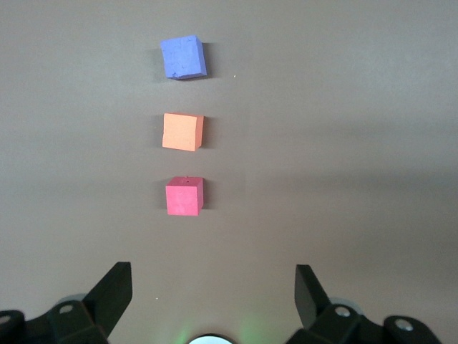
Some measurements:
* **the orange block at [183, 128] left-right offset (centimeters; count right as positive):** -7.3
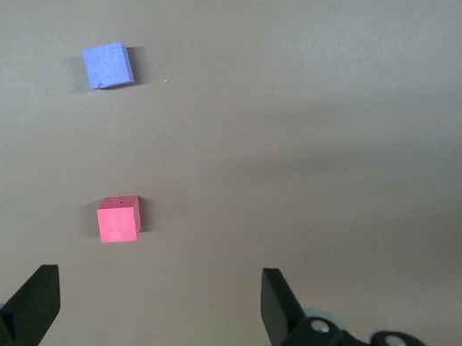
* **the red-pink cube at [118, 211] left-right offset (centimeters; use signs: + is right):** -9.5
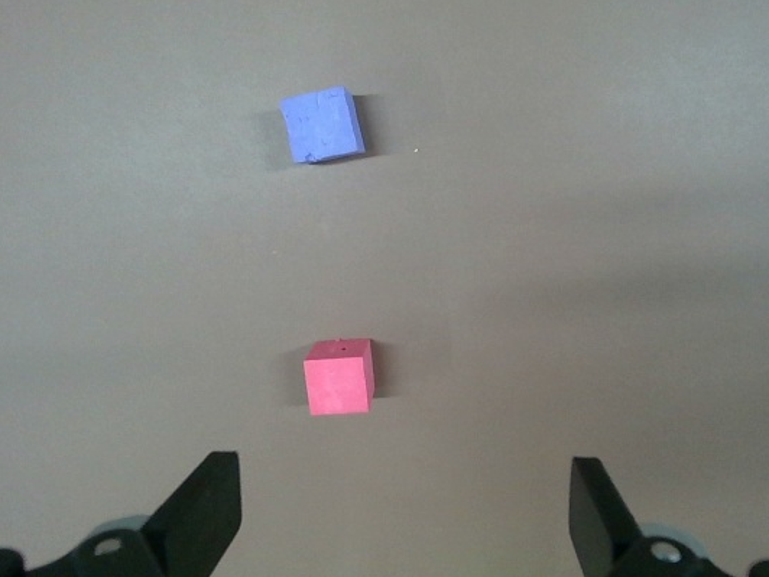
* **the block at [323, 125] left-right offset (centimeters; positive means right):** -9.9
